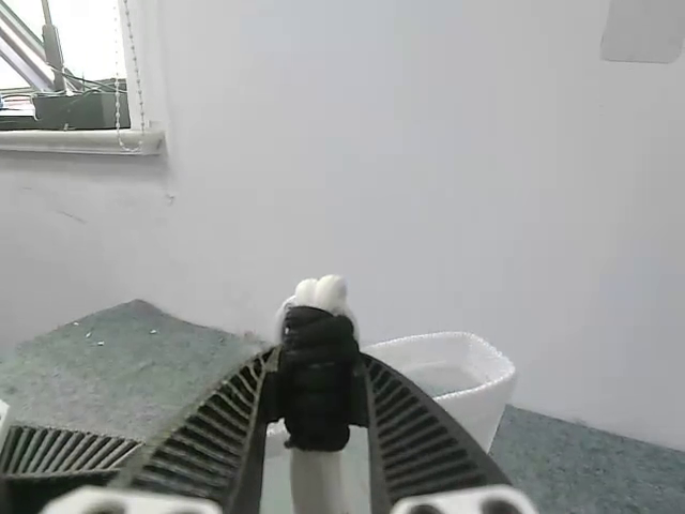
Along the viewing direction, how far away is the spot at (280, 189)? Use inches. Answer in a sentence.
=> In this image, the depth of the spot at (280, 189) is roughly 25.4 in.
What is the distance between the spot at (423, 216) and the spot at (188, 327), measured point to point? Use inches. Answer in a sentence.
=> The spot at (188, 327) lies at a distance from the spot at (423, 216) of about 18.3 in.
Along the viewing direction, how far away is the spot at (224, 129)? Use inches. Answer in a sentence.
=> The range from the camera to the spot at (224, 129) is 25.9 in.
